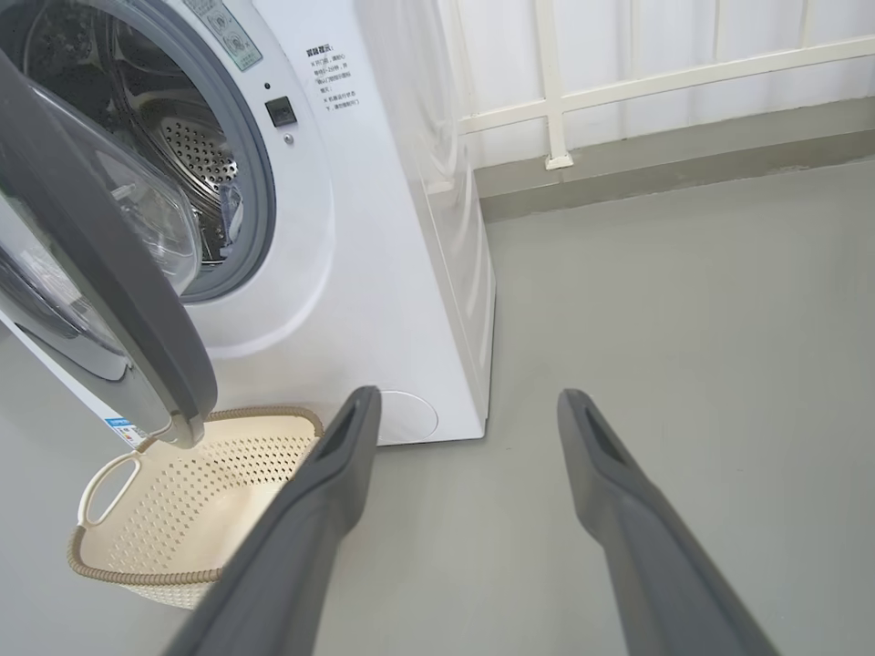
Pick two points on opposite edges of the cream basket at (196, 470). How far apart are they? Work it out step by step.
Real size ≈ 22.1 cm
Opposite edges: (116, 583), (240, 410)
Size in pixels = √((240 − 116)² + (583 − 410)²) = 213 px
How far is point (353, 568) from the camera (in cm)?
50.9
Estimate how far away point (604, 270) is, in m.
0.884
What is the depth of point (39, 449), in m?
0.859
